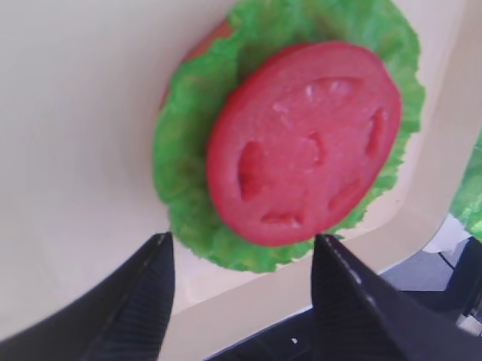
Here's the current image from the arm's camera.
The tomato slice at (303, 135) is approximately 7.7 cm in width.
